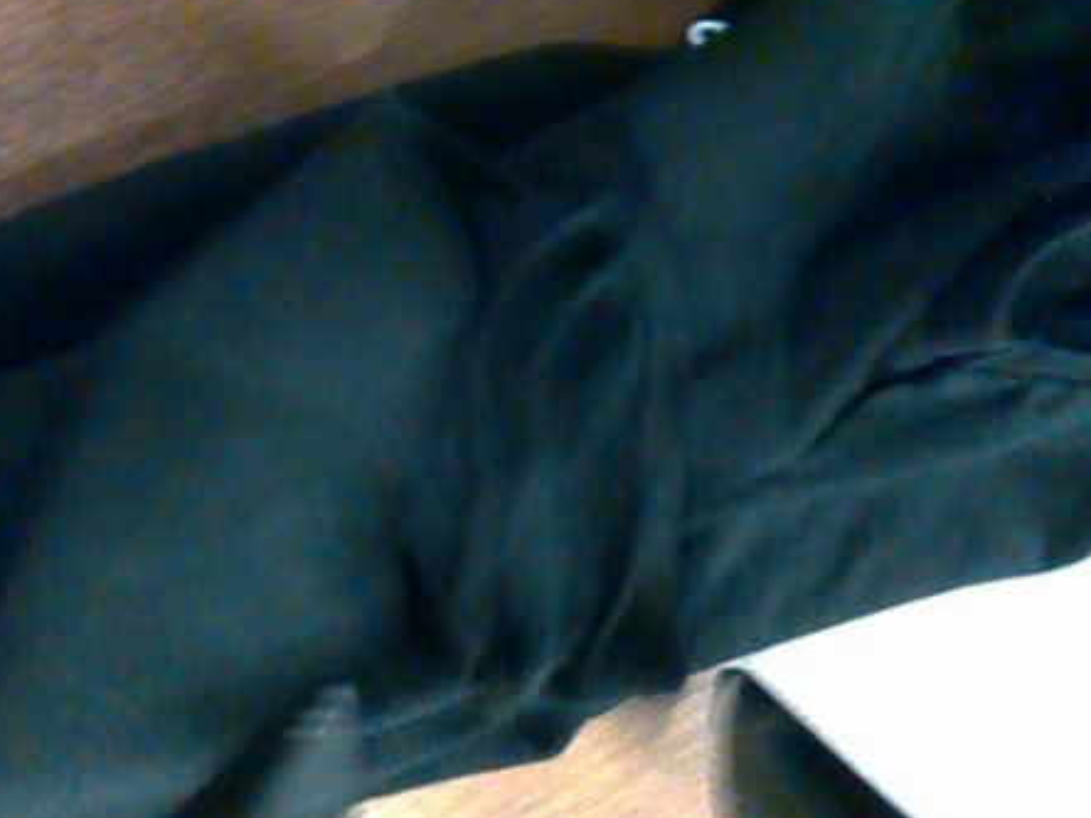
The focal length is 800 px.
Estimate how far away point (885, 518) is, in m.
0.232
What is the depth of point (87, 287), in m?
0.149
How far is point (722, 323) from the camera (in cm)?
19.3
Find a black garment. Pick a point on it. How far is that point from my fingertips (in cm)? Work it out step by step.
Where the fingertips would meet: pixel (533, 713), depth ≈ 9.5 cm
Black garment: pixel (592, 365), depth ≈ 18.4 cm
Ahead = object depth − fingertip depth = 18.4 − 9.5 = 8.9 cm
Right of the fingertips ≈ 1.3 cm
Down from the fingertips ≈ -4.8 cm
Total distance = √(ahead² + right² + down²) = √(8.9² + 1.3² + (-4.8)²) = 10.2 cm
